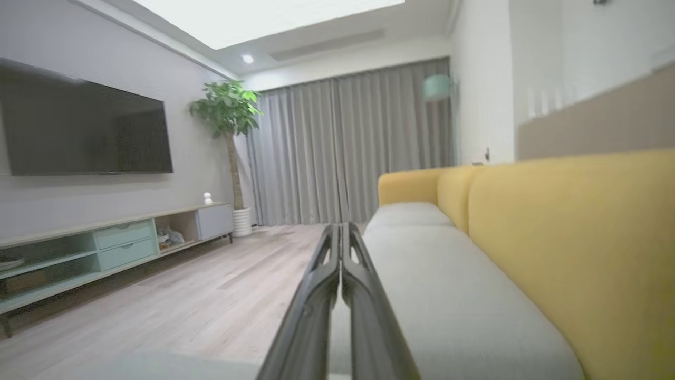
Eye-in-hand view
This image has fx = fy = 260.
- How long would a straight line from pixel column 378, row 143 to pixel column 141, row 71 be (metres)? A rough figure will do.
- The distance is about 2.7 m.
- Distance between pixel column 174, row 161 and pixel column 501, row 260 please
I need it in metres. A rough figure will do.
- About 3.0 m apart.
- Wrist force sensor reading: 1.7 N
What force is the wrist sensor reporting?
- The wrist sensor is reporting a force of 1.7 N.
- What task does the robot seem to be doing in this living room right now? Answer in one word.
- Navigating
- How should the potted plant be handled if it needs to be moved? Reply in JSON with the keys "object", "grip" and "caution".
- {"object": "potted plant", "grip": "hold the white pot at its base", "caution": "keep it upright and avoid pulling on the trunk or leaves"}
- How far is the low TV cabinet at column 105, row 237 from pixel column 411, row 117 (metres)? A rough figure will do.
- It comes to 3.3 m.
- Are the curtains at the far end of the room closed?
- Yes, the grey curtains are drawn closed.
- does the camera sit more than 8 m from pixel column 383, row 139
- No.
